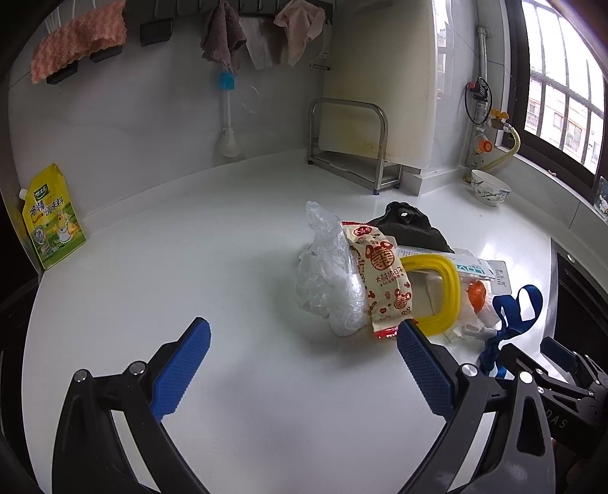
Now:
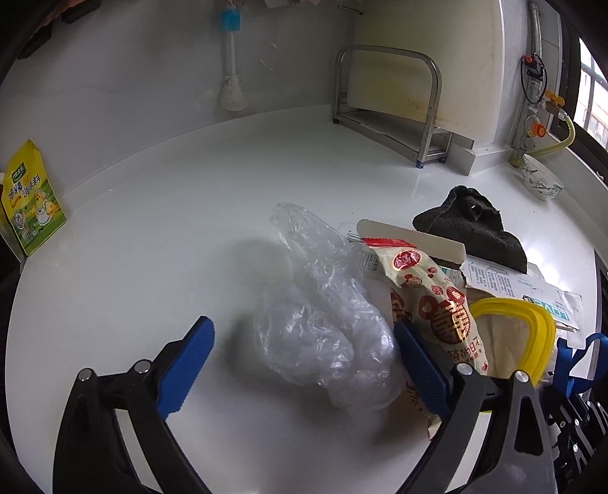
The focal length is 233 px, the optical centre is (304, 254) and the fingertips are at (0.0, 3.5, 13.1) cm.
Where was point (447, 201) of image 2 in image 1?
[385, 213]
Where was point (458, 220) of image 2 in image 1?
[392, 224]
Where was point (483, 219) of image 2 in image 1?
[413, 222]
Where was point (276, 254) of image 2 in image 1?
[265, 267]
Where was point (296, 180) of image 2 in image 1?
[280, 210]
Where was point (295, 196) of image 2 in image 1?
[278, 221]
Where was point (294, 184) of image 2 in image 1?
[278, 213]
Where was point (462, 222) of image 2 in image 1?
[394, 225]
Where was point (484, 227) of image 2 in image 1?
[413, 227]
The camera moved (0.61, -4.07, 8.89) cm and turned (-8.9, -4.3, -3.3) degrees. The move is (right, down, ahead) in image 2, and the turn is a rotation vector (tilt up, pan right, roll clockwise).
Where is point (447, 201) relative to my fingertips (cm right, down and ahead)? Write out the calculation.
Same point in image 1: (385, 213)
Lens distortion: too large to triangulate
Depth ≈ 15.4 cm
Right of the camera ≈ 11.2 cm
Down from the camera ≈ -4.1 cm
From the fingertips = (right, down, depth) - fingertips = (11.2, -4.1, 15.4) - (0.0, 3.5, 13.1) = (11.2, -7.6, 2.3) cm
Between the fingers? no
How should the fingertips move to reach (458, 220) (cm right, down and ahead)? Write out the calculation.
Same point in image 1: (392, 224)
Lens distortion: too large to triangulate
Depth ≈ 14.4 cm
Right of the camera ≈ 11.4 cm
Down from the camera ≈ -2.5 cm
From the fingertips = (right, down, depth) - fingertips = (11.4, -2.5, 14.4) - (0.0, 3.5, 13.1) = (11.4, -6.0, 1.3) cm
Between the fingers? no
